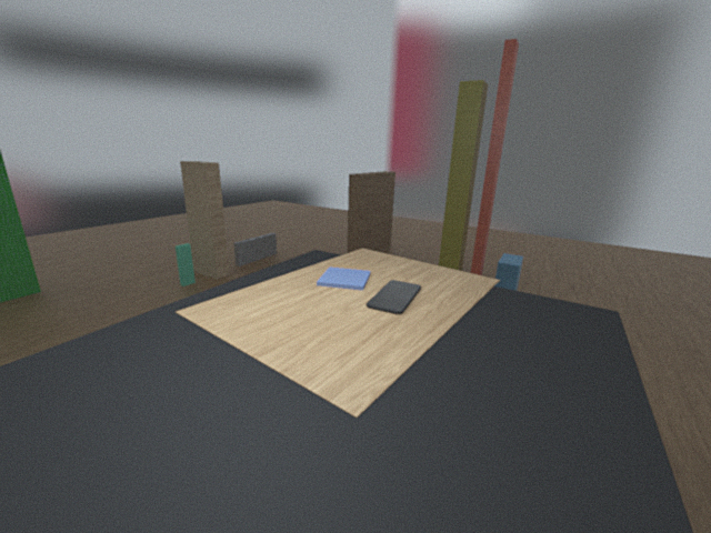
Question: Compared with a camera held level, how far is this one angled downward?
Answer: 19°

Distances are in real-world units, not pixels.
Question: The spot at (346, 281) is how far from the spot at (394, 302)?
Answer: 143 mm

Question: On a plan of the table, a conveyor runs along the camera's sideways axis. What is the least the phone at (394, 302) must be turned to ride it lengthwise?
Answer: 65°

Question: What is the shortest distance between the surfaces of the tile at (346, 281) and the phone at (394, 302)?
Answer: 37 mm

